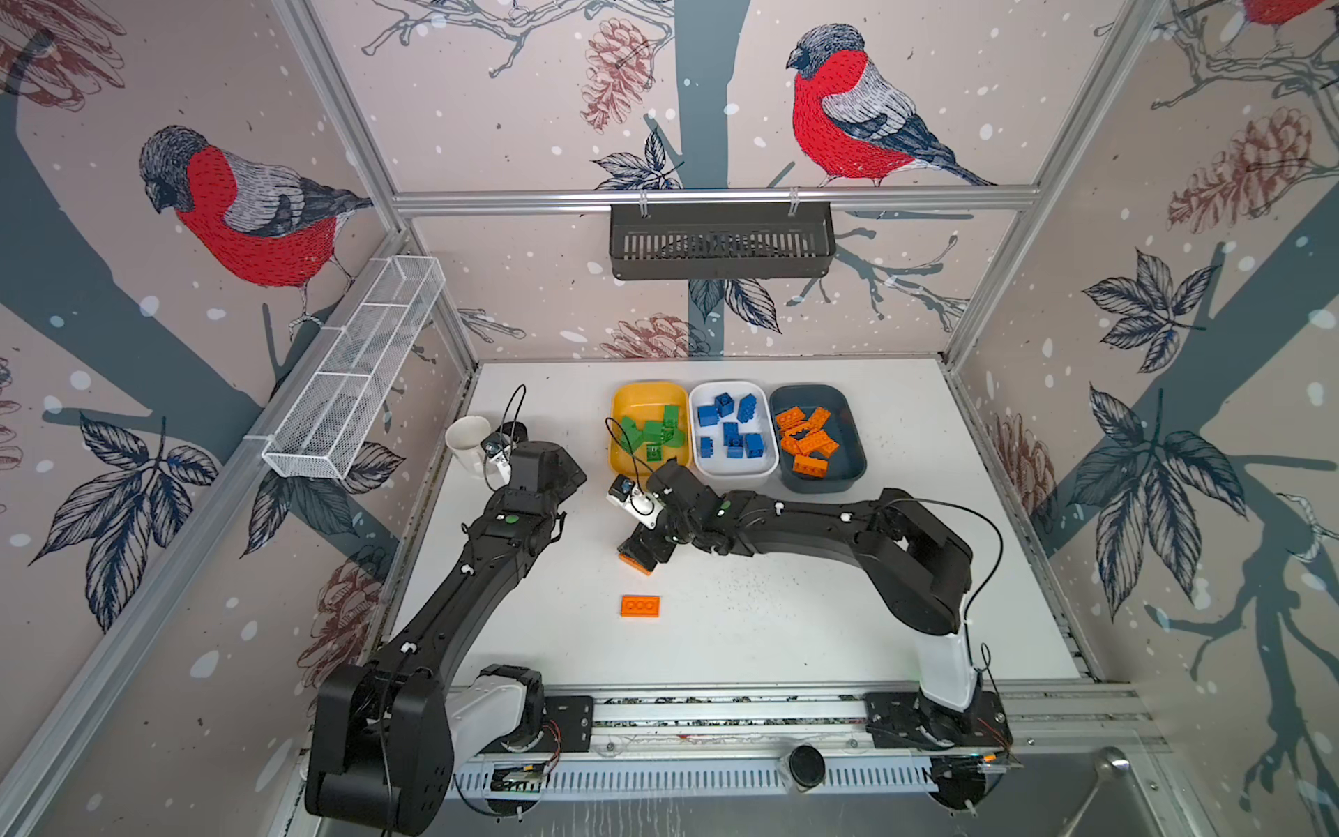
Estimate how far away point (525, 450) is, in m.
0.661
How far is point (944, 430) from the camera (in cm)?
109.5
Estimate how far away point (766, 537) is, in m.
0.621
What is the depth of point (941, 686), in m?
0.616
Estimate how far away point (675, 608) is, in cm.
85.6
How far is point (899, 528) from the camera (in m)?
0.557
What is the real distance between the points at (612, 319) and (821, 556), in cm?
78.7
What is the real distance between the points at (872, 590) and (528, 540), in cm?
38.6
